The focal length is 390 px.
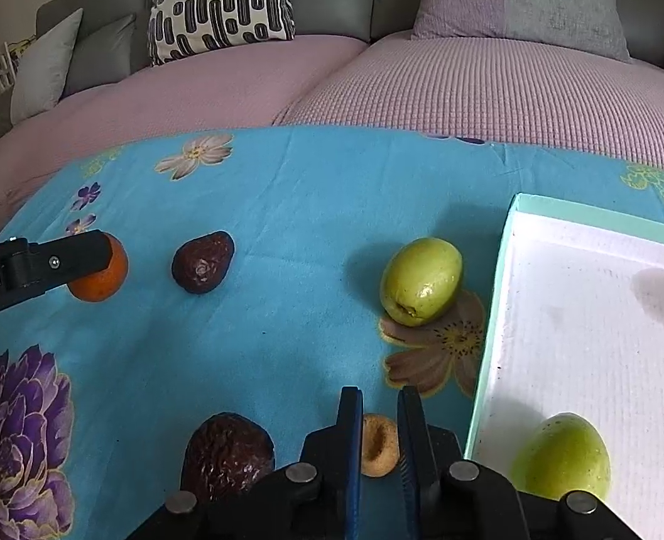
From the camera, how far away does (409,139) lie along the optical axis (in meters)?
0.319

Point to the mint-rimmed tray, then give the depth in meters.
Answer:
(493, 320), 0.153 meters

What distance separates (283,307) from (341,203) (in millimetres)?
93

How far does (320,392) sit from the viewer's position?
0.569 ft

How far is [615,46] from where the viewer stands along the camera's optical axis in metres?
0.456

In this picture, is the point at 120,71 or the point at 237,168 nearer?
the point at 237,168

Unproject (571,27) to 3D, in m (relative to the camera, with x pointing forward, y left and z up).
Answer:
(0.472, -0.392, 0.432)

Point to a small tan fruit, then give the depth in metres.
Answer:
[377,444], 0.126 metres

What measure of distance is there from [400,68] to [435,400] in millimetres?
452

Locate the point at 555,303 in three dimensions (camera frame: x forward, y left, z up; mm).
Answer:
(179, -118, -17)

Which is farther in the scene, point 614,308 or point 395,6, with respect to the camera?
point 395,6

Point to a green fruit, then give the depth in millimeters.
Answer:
(422, 281), 177 millimeters

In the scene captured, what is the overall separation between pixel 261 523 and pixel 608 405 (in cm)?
15.8

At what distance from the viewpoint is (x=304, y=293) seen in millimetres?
218

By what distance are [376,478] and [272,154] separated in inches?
10.88

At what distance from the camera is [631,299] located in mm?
170

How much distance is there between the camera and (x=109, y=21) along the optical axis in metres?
0.974

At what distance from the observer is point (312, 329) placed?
0.658ft

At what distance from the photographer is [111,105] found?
641 millimetres

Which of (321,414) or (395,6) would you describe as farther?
(395,6)
